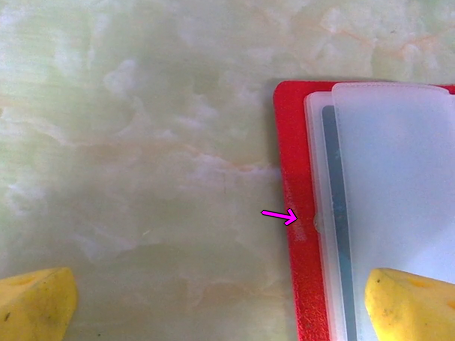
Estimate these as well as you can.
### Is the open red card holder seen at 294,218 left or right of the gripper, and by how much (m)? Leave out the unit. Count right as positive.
+0.027

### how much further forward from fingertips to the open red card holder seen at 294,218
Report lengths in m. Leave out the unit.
0.015

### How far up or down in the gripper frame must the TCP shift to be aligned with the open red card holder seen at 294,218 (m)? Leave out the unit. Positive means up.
+0.007

